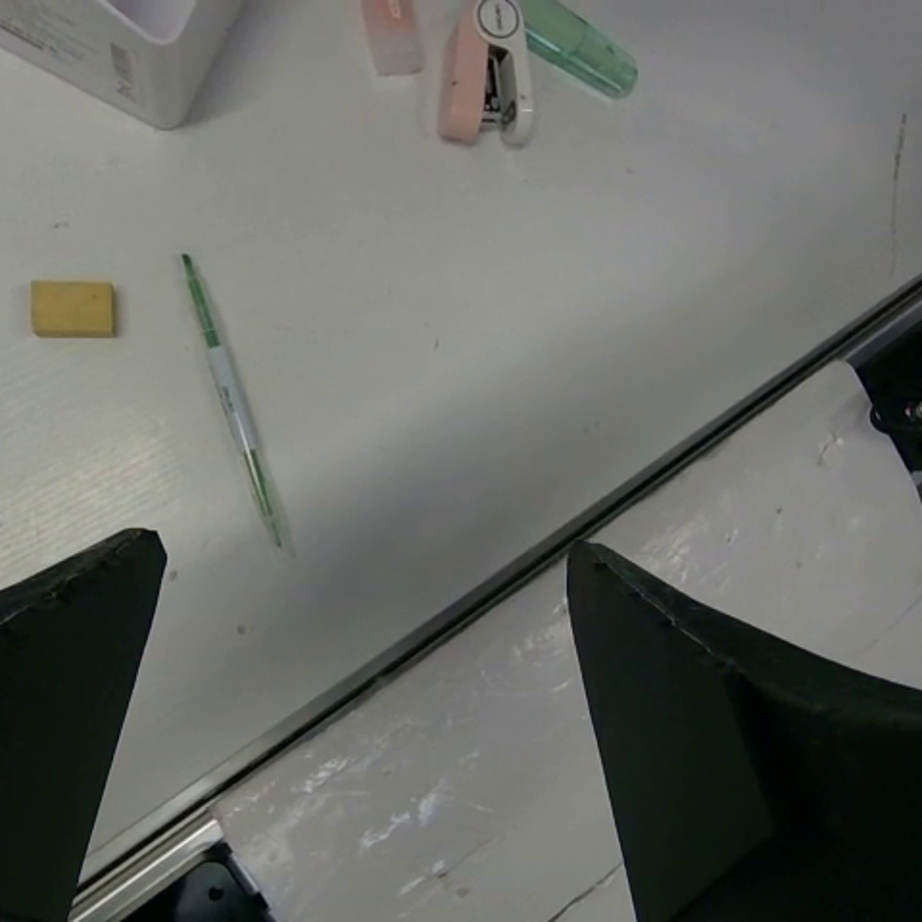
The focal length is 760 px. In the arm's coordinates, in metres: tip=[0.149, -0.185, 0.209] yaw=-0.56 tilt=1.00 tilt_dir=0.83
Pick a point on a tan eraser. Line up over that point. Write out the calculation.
Tan eraser: pixel (68, 308)
Where the gripper would land: (262, 546)
Error right in the picture ~ -0.084 m
Error up in the picture ~ 0.100 m
Picture right, in the arm's axes = (cos(yaw), sin(yaw)) = (cos(-0.56), sin(-0.56)) = (0.847, -0.531)
Picture up, in the arm's axes = (-sin(yaw), cos(yaw)) = (0.531, 0.847)
Move = error right * picture right + error up * picture up = -0.084 * (0.847, -0.531) + 0.100 * (0.531, 0.847) = (-0.018, 0.129) m
Target = tip + move = (0.149, -0.185) + (-0.018, 0.129) = (0.131, -0.056) m
Length of the move = sqrt((-0.018)**2 + 0.129**2) = 0.130 m
Already lined up (within 0.02 m)? 0.130 >= 0.02, so no
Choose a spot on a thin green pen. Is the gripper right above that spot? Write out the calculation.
Thin green pen: pixel (233, 402)
Where the gripper would land: (262, 546)
Error right in the picture ~ -0.014 m
Error up in the picture ~ 0.064 m
Picture right, in the arm's axes = (cos(yaw), sin(yaw)) = (cos(-0.56), sin(-0.56)) = (0.847, -0.531)
Picture up, in the arm's axes = (-sin(yaw), cos(yaw)) = (0.531, 0.847)
Move = error right * picture right + error up * picture up = -0.014 * (0.847, -0.531) + 0.064 * (0.531, 0.847) = (0.022, 0.062) m
Target = tip + move = (0.149, -0.185) + (0.022, 0.062) = (0.171, -0.123) m
Length of the move = sqrt(0.022**2 + 0.062**2) = 0.066 m
Lined up (within 0.02 m)? 0.066 >= 0.02, so no
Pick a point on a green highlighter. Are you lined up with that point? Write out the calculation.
Green highlighter: pixel (563, 37)
Where the gripper would land: (262, 546)
Error right in the picture ~ 0.144 m
Error up in the picture ~ 0.257 m
Picture right, in the arm's axes = (cos(yaw), sin(yaw)) = (cos(-0.56), sin(-0.56)) = (0.847, -0.531)
Picture up, in the arm's axes = (-sin(yaw), cos(yaw)) = (0.531, 0.847)
Move = error right * picture right + error up * picture up = 0.144 * (0.847, -0.531) + 0.257 * (0.531, 0.847) = (0.258, 0.141) m
Target = tip + move = (0.149, -0.185) + (0.258, 0.141) = (0.407, -0.044) m
Length of the move = sqrt(0.258**2 + 0.141**2) = 0.294 m
Lined up (within 0.02 m)? 0.294 >= 0.02, so no
